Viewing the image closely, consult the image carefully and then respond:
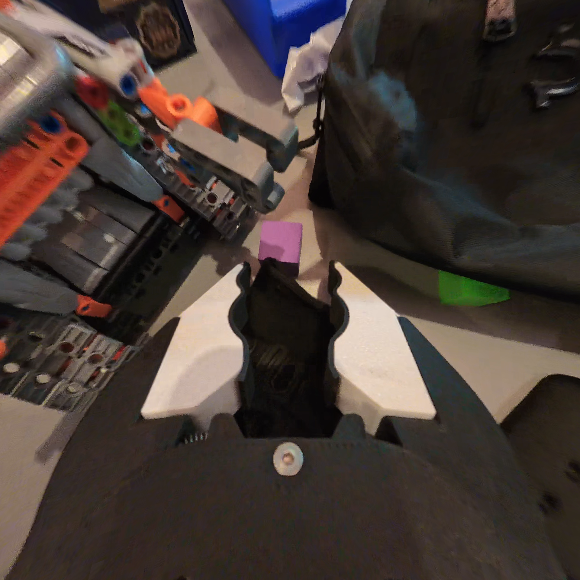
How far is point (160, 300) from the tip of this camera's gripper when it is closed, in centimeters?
8.6

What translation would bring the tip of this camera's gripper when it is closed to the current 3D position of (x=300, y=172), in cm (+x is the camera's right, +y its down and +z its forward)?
(0.8, -7.4, 3.3)

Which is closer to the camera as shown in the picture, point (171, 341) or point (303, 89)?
point (171, 341)

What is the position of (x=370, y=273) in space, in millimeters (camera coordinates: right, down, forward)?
(55, -11, 166)

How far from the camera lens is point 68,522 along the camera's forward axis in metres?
0.044

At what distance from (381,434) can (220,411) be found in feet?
0.143

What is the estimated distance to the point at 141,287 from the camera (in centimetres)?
13.5

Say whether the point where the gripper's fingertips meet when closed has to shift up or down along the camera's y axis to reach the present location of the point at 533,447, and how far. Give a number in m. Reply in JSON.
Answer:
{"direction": "down", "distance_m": 0.098}

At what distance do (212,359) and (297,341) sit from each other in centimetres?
7.2

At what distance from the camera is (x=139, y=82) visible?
79 mm

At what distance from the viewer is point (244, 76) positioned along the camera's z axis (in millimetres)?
205

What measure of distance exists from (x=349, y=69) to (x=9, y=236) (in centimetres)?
15.5

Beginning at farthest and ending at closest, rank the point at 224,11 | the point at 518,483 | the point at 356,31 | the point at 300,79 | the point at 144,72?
the point at 224,11 → the point at 300,79 → the point at 356,31 → the point at 144,72 → the point at 518,483

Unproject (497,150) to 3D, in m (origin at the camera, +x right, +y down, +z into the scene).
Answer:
(0.115, -0.077, 0.134)

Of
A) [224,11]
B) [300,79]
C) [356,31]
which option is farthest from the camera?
[224,11]

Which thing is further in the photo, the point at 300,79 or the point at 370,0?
the point at 300,79

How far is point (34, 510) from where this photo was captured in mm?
143

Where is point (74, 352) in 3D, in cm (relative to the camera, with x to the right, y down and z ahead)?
(-10.0, 2.9, 11.4)

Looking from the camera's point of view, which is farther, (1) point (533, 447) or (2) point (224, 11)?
(2) point (224, 11)

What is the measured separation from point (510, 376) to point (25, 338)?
10.04 inches

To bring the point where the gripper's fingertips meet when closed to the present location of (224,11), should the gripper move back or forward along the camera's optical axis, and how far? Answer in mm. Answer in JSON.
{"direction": "forward", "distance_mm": 69}

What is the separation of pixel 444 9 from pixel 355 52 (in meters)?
0.058

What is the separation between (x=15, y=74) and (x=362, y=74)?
131mm

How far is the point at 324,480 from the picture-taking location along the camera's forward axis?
46 millimetres

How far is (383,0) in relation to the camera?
124 mm

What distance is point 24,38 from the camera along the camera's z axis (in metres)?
0.067

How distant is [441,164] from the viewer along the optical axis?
0.137 m
